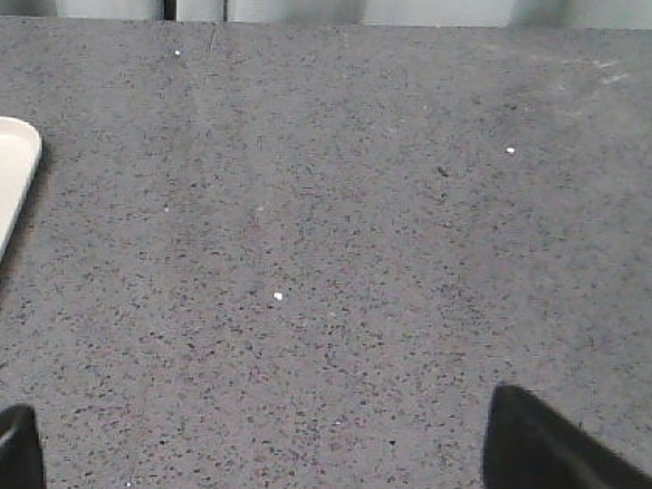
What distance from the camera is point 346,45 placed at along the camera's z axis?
24.20 inches

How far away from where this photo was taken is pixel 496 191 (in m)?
0.50

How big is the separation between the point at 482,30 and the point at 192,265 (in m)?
0.35

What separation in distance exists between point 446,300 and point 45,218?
242 mm

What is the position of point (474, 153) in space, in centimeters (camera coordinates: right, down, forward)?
(9.9, -6.1, 52.4)

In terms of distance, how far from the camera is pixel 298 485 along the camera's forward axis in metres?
0.34

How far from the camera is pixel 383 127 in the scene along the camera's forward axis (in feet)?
1.77

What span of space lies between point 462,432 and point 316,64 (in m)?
0.33

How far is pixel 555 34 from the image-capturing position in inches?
25.34

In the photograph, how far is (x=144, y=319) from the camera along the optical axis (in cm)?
40.2

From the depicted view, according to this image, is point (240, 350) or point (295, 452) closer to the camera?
point (295, 452)

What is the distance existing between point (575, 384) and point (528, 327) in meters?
0.04

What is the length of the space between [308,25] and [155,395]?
37.4cm

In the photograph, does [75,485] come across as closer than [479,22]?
Yes

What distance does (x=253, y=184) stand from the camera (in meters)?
0.49

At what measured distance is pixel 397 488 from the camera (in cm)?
34.5

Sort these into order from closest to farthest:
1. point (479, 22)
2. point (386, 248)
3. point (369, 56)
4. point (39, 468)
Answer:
point (39, 468) < point (386, 248) < point (369, 56) < point (479, 22)

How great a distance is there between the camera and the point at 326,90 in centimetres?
56.9

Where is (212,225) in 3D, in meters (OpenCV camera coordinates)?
(-0.069, -0.012, 0.458)

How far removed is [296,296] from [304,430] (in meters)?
0.09

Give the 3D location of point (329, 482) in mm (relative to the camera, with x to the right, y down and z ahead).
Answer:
(1, 107, 344)

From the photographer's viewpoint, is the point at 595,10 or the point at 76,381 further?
the point at 595,10

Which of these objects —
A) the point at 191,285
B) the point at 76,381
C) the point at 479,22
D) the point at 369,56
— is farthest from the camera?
the point at 479,22
